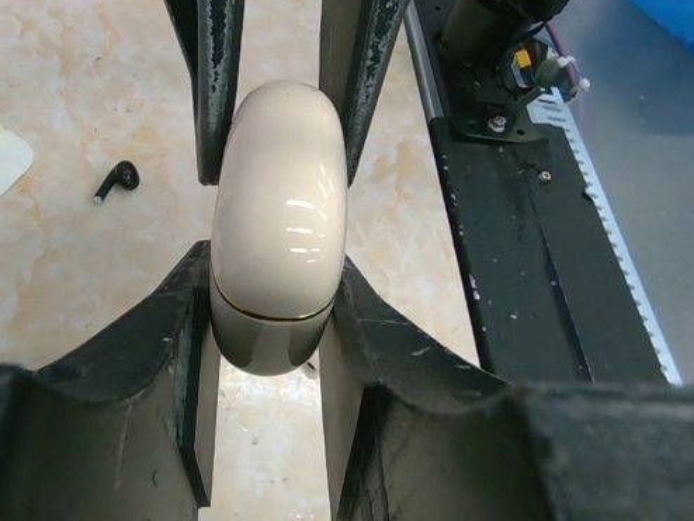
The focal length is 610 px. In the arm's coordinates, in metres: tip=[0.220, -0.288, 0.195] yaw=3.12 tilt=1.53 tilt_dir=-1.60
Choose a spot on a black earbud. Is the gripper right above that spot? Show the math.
Black earbud: pixel (124, 176)
Spot straight below the gripper: (268, 262)
Gap right in the picture: about -0.059 m
Gap up in the picture: about 0.153 m
Picture right, in the arm's axes = (cos(yaw), sin(yaw)) = (cos(3.12), sin(3.12)) = (-1.000, 0.022)
Picture up, in the arm's axes = (-sin(yaw), cos(yaw)) = (-0.022, -1.000)
Move = gap right * picture right + gap up * picture up = -0.059 * (-1.000, 0.022) + 0.153 * (-0.022, -1.000) = (0.056, -0.154) m
Target = tip + move = (0.220, -0.288) + (0.056, -0.154) = (0.276, -0.442) m
Distance to move = sqrt(0.056^2 + (-0.154)^2) = 0.164 m
Lined up (within 0.02 m)? 0.164 >= 0.02, so no
